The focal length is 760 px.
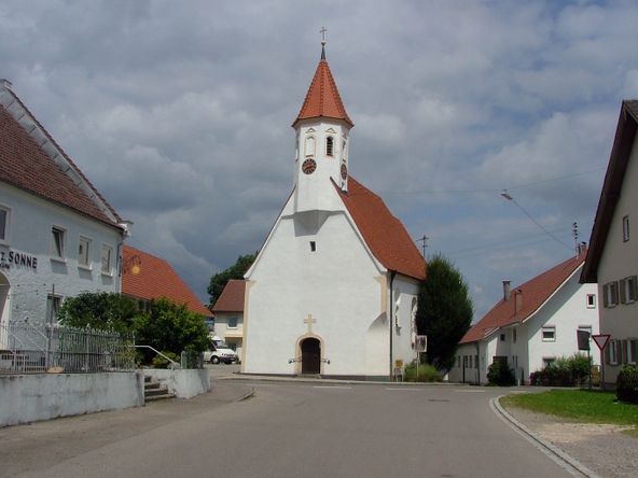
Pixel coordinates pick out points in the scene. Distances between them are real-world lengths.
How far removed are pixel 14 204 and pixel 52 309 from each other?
4.16m

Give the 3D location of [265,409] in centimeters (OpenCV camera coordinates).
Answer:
(-140, 450, 2010)

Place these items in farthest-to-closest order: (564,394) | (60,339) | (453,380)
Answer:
1. (453,380)
2. (564,394)
3. (60,339)

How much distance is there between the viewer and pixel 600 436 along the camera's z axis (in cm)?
1449

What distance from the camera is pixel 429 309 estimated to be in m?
51.3

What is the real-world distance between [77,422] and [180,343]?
30.0 feet

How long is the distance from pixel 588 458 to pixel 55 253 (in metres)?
19.0

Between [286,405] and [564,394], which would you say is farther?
[564,394]

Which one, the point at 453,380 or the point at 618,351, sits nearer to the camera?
the point at 618,351

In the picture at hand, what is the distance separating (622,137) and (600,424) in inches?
624

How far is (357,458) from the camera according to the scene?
11194mm

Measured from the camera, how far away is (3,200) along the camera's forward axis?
22.3m

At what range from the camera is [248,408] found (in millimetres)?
20365

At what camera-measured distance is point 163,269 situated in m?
56.3

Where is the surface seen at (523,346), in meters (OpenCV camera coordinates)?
(13.08, 6.87, 48.84)

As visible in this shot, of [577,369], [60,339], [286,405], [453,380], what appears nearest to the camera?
[60,339]

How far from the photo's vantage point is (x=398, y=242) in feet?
182

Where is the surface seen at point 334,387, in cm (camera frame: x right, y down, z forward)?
(72, 684, 3522)

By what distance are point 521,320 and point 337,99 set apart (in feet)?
59.0

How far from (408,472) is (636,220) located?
2254 cm

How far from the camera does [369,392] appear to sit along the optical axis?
3065 centimetres

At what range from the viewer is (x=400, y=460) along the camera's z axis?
11.1 m

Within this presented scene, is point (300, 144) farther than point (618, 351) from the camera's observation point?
Yes
